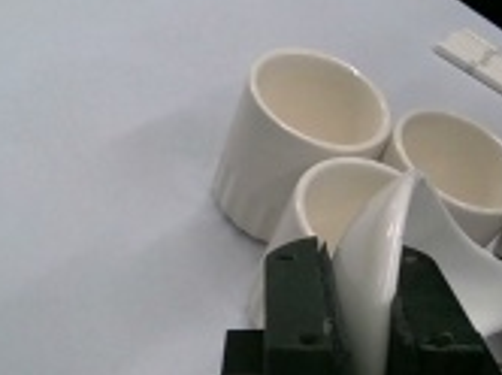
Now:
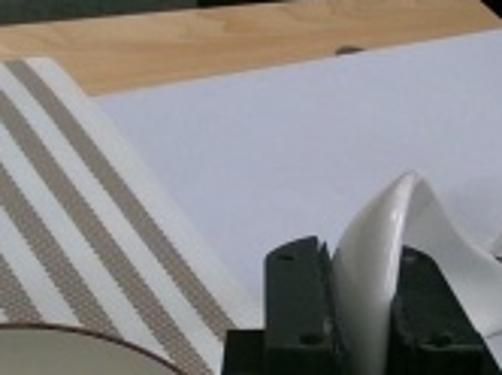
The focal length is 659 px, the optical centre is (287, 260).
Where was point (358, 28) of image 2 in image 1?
out of view
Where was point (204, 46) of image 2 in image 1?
out of view
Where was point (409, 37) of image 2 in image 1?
out of view
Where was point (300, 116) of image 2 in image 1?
out of view
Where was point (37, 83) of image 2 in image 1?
out of view
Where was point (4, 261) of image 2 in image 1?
out of view
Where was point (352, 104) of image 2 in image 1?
[47, 28]
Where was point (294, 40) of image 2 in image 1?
out of view
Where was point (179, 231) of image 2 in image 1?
out of view
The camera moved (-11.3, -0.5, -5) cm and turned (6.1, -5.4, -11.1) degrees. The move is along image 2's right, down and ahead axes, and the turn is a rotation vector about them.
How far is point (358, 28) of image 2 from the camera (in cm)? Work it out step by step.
Match in image 1: out of view, so can't triangulate
Estimated depth ≈ 53.9 cm
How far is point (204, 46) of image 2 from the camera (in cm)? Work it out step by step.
Match in image 1: out of view, so can't triangulate
Estimated depth ≈ 44.0 cm
